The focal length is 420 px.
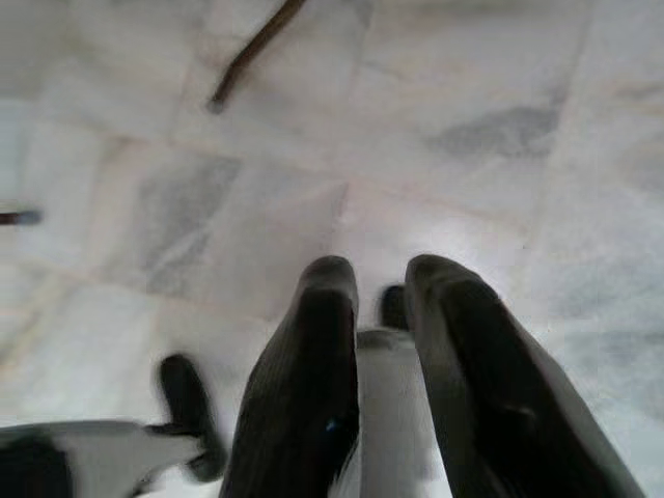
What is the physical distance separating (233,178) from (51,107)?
467mm

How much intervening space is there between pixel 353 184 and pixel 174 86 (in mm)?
400

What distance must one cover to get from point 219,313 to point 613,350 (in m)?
0.585

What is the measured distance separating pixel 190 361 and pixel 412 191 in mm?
439

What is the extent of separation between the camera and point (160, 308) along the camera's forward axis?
0.682 metres

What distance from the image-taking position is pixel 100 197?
74.9 centimetres

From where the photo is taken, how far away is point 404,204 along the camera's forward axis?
24.95 inches

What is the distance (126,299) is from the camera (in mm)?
696

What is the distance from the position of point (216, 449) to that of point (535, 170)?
2.105 ft

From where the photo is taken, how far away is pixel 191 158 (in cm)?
71.2

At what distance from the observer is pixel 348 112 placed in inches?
26.10

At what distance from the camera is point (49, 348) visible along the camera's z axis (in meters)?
0.715

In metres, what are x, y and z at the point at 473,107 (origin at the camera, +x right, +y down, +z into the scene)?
(0.226, -0.209, 0.632)

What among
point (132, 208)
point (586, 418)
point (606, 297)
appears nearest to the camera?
point (586, 418)

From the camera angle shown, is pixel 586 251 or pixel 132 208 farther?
pixel 132 208

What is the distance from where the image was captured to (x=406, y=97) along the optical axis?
0.650m

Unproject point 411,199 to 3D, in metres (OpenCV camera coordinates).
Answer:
(0.129, -0.067, 0.633)

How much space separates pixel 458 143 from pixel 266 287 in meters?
0.372

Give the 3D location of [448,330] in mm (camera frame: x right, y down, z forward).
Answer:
(20, 14, 66)

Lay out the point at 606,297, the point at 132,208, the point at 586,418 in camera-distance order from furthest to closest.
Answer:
1. the point at 132,208
2. the point at 606,297
3. the point at 586,418

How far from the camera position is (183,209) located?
697mm

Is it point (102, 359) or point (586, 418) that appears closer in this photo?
point (586, 418)
